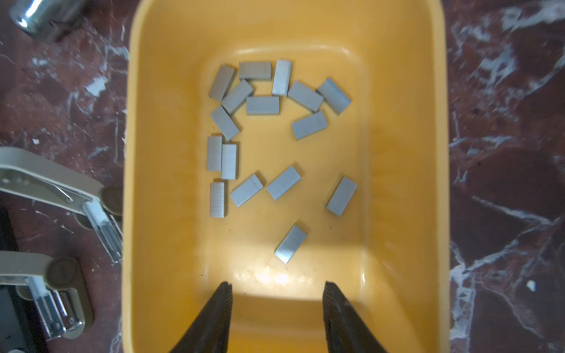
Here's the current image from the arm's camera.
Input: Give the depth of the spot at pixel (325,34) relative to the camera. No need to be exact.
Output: 6 inches
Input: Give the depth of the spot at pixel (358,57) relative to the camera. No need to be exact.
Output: 6 inches
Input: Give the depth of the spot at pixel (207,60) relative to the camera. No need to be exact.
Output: 6 inches
